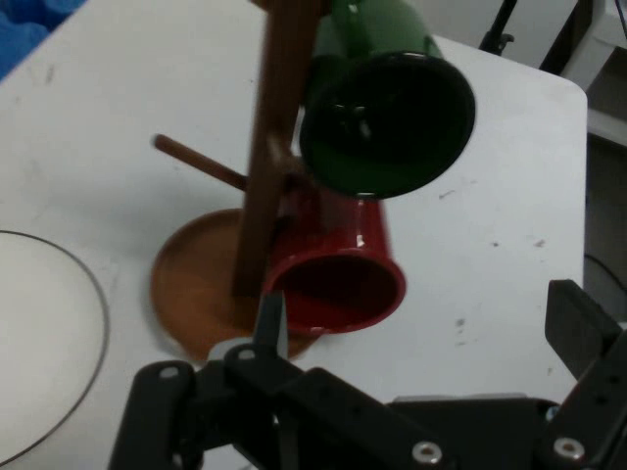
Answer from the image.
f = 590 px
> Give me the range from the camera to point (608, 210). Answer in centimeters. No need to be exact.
Depth: 137 centimeters.
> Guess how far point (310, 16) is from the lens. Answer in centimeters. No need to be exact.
Point (310, 16) sits about 27 centimeters away.
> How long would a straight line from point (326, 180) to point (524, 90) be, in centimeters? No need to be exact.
approx 49 centimeters
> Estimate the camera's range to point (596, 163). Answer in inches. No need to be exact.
Approximately 57 inches.
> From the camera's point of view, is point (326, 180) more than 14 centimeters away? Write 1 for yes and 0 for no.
1
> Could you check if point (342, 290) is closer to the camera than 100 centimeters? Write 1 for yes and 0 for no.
1
